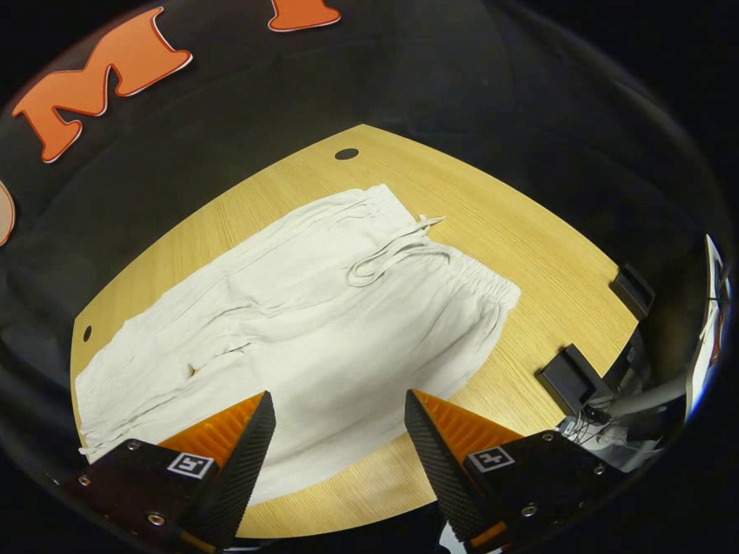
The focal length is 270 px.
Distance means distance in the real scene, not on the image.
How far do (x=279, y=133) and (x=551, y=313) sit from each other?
2.113 feet

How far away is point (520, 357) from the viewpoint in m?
0.243

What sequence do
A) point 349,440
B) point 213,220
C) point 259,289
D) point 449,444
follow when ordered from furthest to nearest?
point 213,220 → point 259,289 → point 349,440 → point 449,444

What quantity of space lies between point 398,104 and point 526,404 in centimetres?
77.3

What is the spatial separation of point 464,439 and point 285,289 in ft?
0.990

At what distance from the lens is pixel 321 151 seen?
569 millimetres

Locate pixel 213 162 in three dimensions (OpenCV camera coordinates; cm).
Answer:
(-33.2, -29.5, 46.0)

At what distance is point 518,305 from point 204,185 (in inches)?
25.81

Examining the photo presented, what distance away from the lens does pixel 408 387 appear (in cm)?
23.9

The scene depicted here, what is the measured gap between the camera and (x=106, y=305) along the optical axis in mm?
422

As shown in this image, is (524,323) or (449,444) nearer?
(449,444)

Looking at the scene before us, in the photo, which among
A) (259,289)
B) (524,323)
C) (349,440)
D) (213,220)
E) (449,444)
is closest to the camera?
(449,444)

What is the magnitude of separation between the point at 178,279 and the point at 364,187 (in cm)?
39.8

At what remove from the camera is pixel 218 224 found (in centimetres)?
47.5

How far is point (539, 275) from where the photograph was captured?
0.293m

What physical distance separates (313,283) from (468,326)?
0.199 m

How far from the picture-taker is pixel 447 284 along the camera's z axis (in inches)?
11.38

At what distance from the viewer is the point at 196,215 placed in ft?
1.716

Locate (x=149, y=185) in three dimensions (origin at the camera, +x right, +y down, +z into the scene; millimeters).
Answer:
(-457, -233, 388)

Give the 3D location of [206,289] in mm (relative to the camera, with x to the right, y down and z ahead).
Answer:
(-260, 21, 369)

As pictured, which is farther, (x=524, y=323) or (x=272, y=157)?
(x=272, y=157)

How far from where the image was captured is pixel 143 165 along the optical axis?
34.2 centimetres

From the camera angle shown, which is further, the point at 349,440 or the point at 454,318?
the point at 454,318
